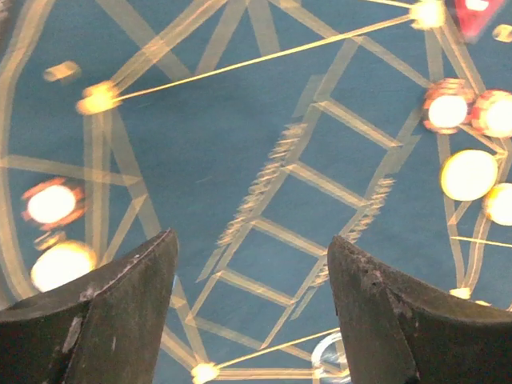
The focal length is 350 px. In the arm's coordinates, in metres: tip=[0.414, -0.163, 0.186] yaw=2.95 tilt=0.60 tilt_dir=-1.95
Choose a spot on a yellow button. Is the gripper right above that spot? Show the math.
Yellow button: at (470, 171)
Where the gripper would land: (228, 163)
Gap right in the picture: about 0.234 m
Gap up in the picture: about -0.014 m
Picture right, in the arm's axes = (cos(yaw), sin(yaw)) = (cos(2.95), sin(2.95)) = (-0.982, 0.190)
Picture up, in the arm's axes = (-sin(yaw), cos(yaw)) = (-0.190, -0.982)
Move = gap right * picture right + gap up * picture up = 0.234 * (-0.982, 0.190) + (-0.014) * (-0.190, -0.982) = (-0.227, 0.058) m
Target = tip + move = (0.414, -0.163) + (-0.227, 0.058) = (0.187, -0.105) m
Distance to move = sqrt((-0.227)^2 + 0.058^2) = 0.234 m
Lined up (within 0.02 m)? 0.234 >= 0.02, so no
